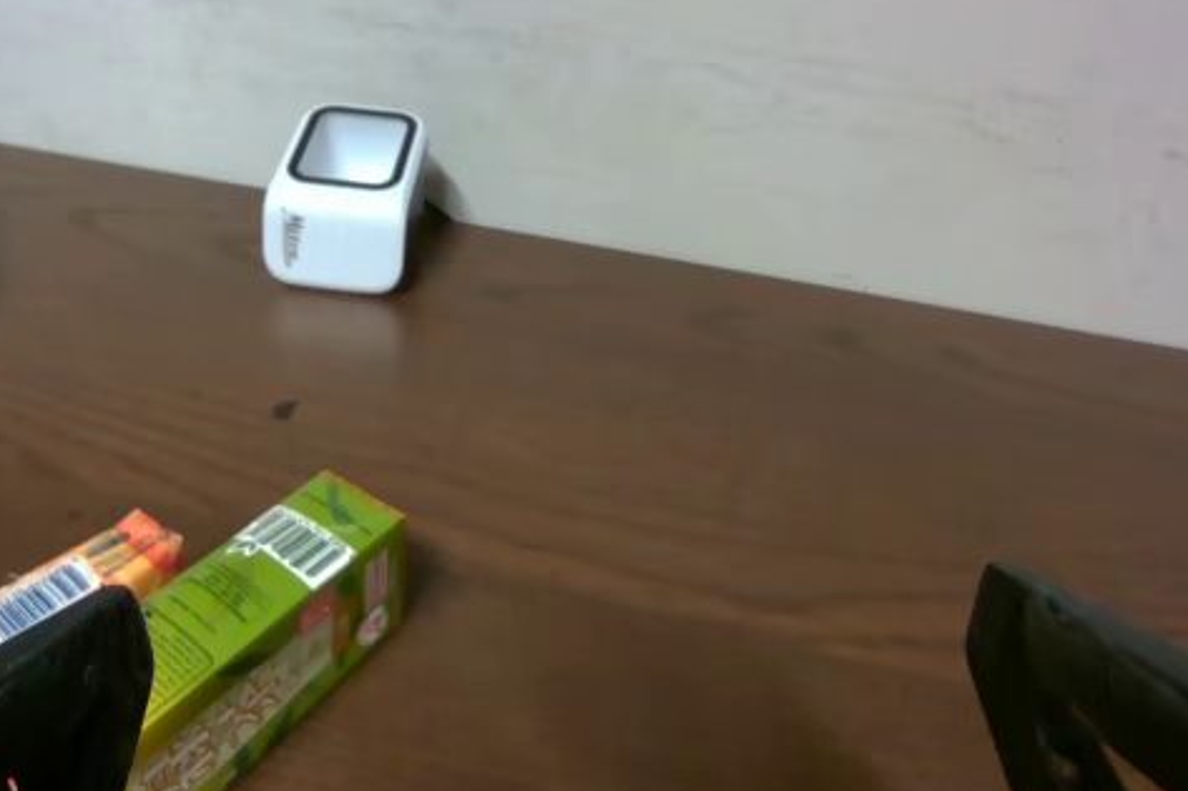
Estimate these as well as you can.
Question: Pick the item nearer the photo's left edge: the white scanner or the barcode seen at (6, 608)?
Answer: the barcode

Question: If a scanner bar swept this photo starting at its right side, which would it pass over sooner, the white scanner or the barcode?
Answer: the white scanner

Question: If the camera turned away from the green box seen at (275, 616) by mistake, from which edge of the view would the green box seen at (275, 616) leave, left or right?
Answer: left

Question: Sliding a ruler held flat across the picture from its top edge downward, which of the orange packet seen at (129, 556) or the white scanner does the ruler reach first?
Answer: the white scanner

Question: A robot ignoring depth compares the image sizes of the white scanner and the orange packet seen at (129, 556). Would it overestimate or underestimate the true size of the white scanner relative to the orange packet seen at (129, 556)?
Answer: underestimate

